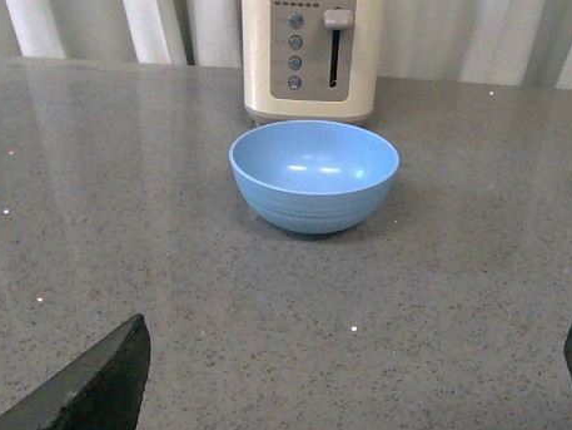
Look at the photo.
how far is the spot at pixel column 84, row 367 from the blue bowl near column 313, row 174 in real life
A) 149 centimetres B) 40 centimetres C) 77 centimetres
B
I'd like to know which is nearer the camera: the spot at pixel column 220, row 28 or the blue bowl near column 313, row 174.
A) the blue bowl near column 313, row 174 B) the spot at pixel column 220, row 28
A
how far away is the spot at pixel column 331, row 47 from the camera in this shot
A) 178 centimetres B) 29 centimetres C) 53 centimetres D) 97 centimetres
C
5 centimetres: is the spot at pixel column 84, row 367 farther than that from the camera?
A) Yes B) No
A
How far back from the lens is the spot at pixel column 321, row 38?
A) 95 centimetres B) 16 centimetres C) 53 centimetres D) 29 centimetres
C
Need the farther of the spot at pixel column 379, row 268 and the spot at pixel column 495, row 122 from the camera.
A) the spot at pixel column 495, row 122 B) the spot at pixel column 379, row 268
A
How far away from the viewer does the spot at pixel column 100, row 144 sit?
A) 55 centimetres B) 18 centimetres C) 31 centimetres
A
